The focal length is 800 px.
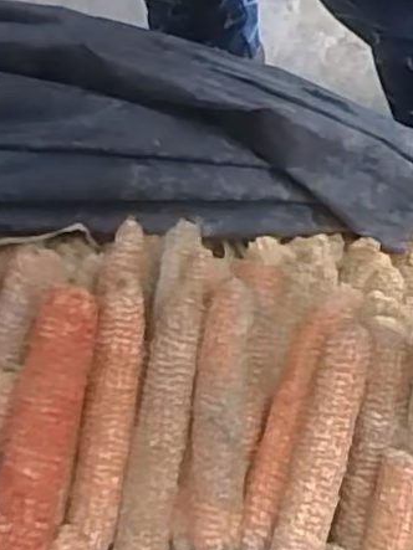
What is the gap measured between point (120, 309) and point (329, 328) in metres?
0.118

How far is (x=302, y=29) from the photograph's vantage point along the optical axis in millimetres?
1159

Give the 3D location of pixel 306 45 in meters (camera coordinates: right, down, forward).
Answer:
(0.147, -0.339, 1.151)

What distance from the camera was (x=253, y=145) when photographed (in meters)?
0.615

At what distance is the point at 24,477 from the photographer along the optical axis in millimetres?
403

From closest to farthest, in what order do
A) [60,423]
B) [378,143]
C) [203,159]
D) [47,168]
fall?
1. [60,423]
2. [47,168]
3. [203,159]
4. [378,143]

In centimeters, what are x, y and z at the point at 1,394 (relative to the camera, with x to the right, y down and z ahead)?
(-10.4, 6.0, 42.0)

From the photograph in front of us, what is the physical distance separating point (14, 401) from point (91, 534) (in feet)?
0.275

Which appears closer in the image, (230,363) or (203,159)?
(230,363)

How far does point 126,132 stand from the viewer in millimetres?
536

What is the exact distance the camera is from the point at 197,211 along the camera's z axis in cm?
58.7

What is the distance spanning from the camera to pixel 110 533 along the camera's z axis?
441 mm

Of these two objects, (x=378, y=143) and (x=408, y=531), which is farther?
(x=378, y=143)

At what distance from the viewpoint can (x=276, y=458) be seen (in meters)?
0.449

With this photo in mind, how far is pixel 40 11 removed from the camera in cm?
56.8

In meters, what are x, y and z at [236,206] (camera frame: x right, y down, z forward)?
(0.024, -0.053, 0.614)

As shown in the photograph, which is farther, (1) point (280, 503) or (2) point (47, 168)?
(2) point (47, 168)

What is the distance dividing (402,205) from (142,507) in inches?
15.78

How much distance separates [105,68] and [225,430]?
10.26 inches

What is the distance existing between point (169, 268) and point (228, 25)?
1.863ft

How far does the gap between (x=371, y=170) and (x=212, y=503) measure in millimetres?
361

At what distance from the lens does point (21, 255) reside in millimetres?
442

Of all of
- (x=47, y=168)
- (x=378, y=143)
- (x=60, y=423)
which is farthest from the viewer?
(x=378, y=143)
